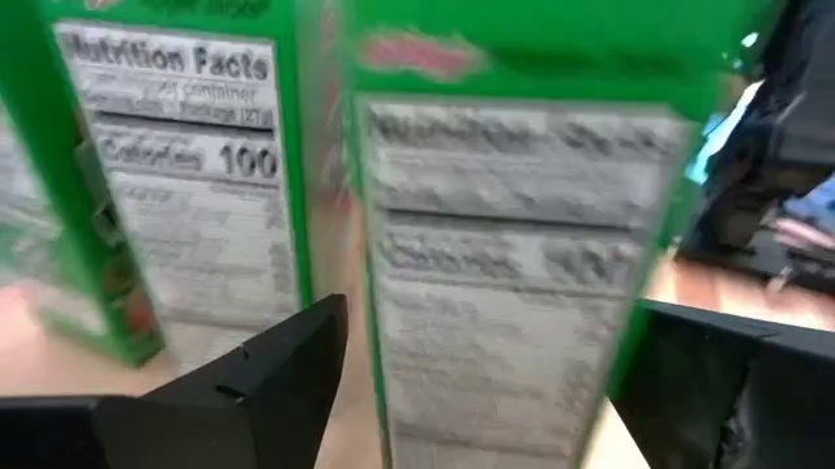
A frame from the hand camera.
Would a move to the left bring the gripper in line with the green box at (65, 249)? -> yep
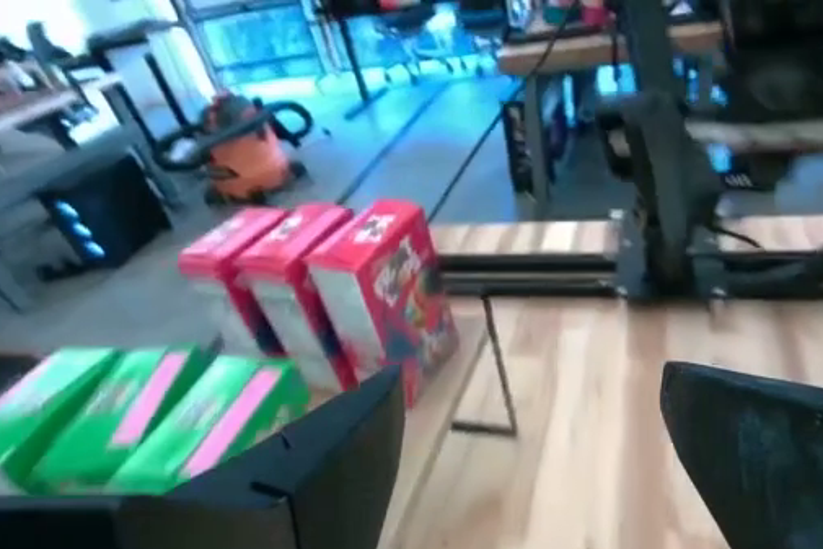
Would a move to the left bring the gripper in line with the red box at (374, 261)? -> yep
